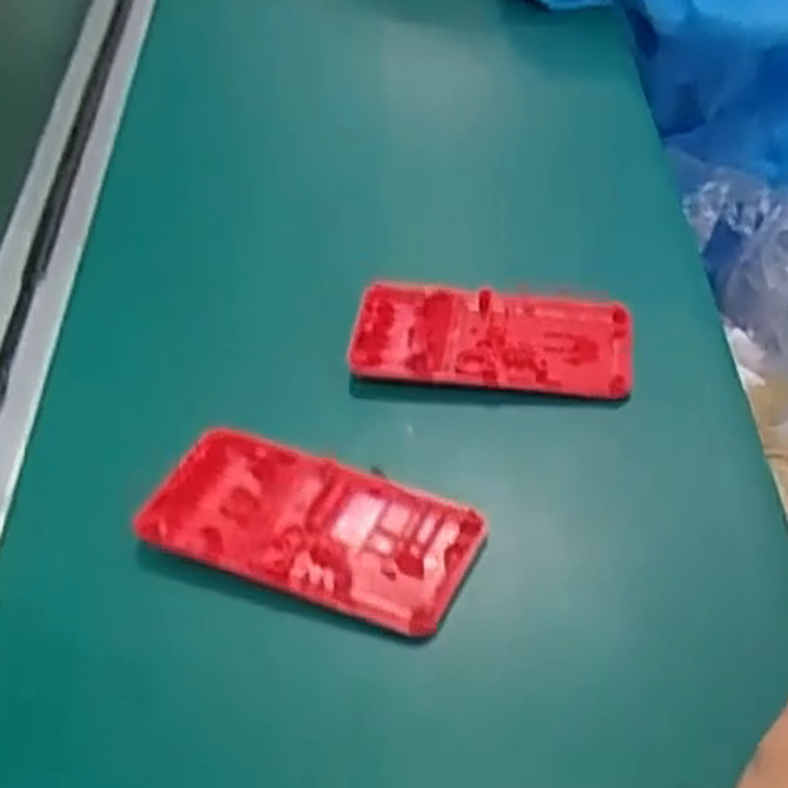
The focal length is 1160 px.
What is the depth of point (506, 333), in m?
0.519
